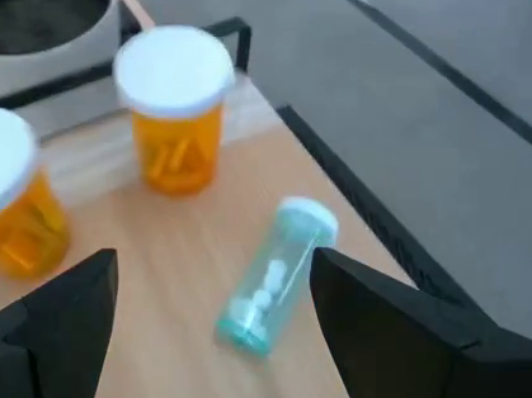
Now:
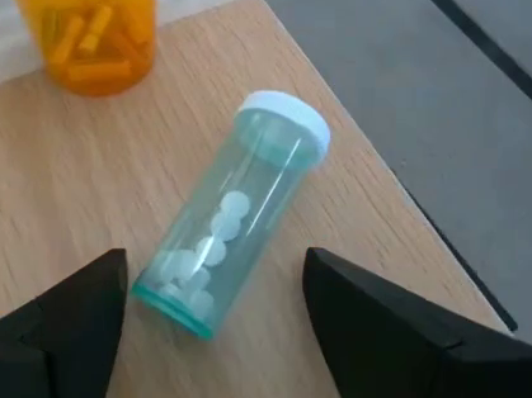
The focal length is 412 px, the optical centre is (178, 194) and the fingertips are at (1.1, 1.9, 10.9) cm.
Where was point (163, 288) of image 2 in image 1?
[233, 323]
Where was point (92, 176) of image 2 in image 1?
[178, 251]
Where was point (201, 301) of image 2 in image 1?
[258, 331]
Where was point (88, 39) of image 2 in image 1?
[173, 160]
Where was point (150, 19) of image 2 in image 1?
[214, 147]
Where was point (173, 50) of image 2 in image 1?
[228, 163]
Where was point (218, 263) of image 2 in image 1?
[268, 307]
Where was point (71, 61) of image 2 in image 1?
[163, 175]
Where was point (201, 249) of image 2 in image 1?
[256, 298]
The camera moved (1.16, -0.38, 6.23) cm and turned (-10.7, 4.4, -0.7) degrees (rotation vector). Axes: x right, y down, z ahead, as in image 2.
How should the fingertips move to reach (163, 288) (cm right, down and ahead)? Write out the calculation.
Match in image 1: (233, 323)
Lens distortion: small
With the camera's turn undone = (233, 323) rotated by (10.7, -4.4, 0.7) degrees = (198, 242)
Parallax in y = 242 − 288 = -46 px
Pixels from centre = 242 − 194 = 48 px
Depth = (focal length × move down − pixels from centre × move ahead) / parallax = (412 × (-0.38) − 48 × 6.23) / (-46) = (-156.56 − 299.04) / (-46) = -455.6 / (-46) = 9.9 cm
Right of the camera = (x − centre x) × depth / focal length = (163 − 178) × 9.9 / 412 = -0.4 cm
Down from the camera = (y − centre y) × depth / focal length = (288 − 194) × 9.9 / 412 = 2.3 cm
Offset = (right, down, depth) − fingertips = (-0.4, 2.3, 9.9) − (1.1, 1.9, 10.9) = (-1.5, 0.4, -1.0) cm
Is that point where the fingertips would close? yes
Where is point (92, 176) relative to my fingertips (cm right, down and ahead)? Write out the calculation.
Match in image 1: (178, 251)
Lens distortion: small
With the camera's turn undone = (178, 251) rotated by (10.7, -4.4, 0.7) degrees = (146, 174)
Parallax in x = 146 − 92 = 54 px
Pixels from centre = 146 − 178 = -32 px
Depth = (focal length × move right − pixels from centre × move ahead) / parallax = (412 × 1.16 − (-32) × 6.23) / 54 = (477.92 − (-199.36)) / 54 = 677.28 / 54 = 12.5 cm
Right of the camera = (x − centre x) × depth / focal length = (92 − 178) × 12.5 / 412 = -2.6 cm
Down from the camera = (y − centre y) × depth / focal length = (176 − 194) × 12.5 / 412 = -0.5 cm
Offset = (right, down, depth) − fingertips = (-2.6, -0.5, 12.5) − (1.1, 1.9, 10.9) = (-3.7, -2.4, 1.6) cm
Is that point where the fingertips would close? no
